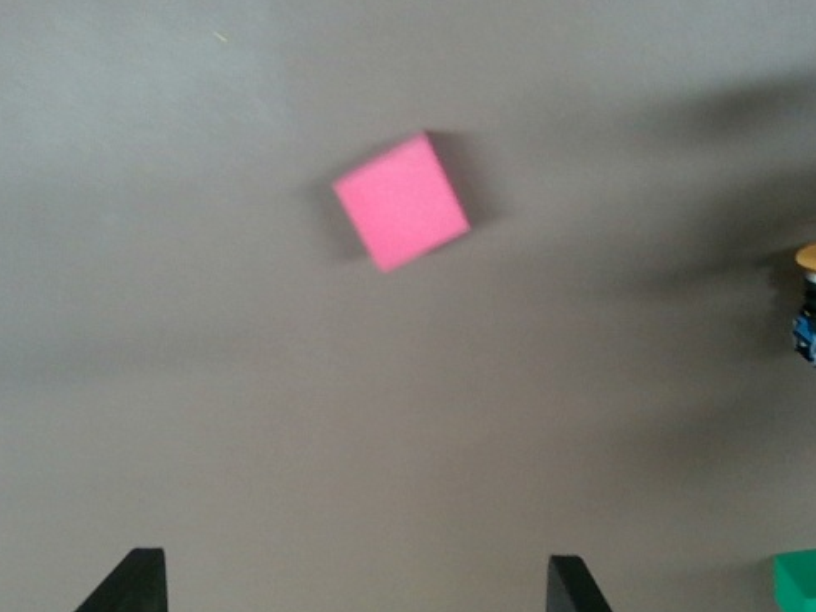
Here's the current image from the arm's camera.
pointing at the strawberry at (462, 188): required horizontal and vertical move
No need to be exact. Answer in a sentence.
I can't answer that: there isn't a strawberry in the photo.
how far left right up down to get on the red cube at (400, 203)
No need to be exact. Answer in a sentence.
Move 0in right and 5in up.
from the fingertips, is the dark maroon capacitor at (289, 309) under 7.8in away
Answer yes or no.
I can't tell, because I don't see any dark maroon capacitor.
